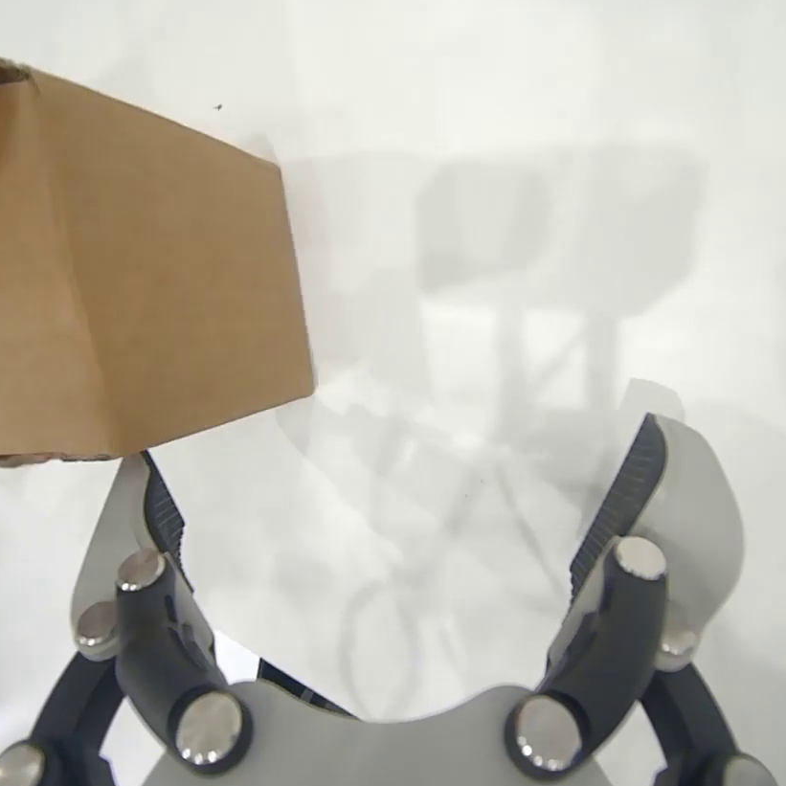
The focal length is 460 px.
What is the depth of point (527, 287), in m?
0.130
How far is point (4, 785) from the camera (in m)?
0.057
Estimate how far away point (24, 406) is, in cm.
9.8
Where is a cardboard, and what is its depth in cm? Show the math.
Position in the image: (87, 277)
Edges: (29, 69), (29, 453)
Span in pixels = 453 - 69 = 384 px
True span ≈ 7.7 cm
Depth = focal length · true span / span in pixels = 460 · 7.7 / 384 = 9.2 cm
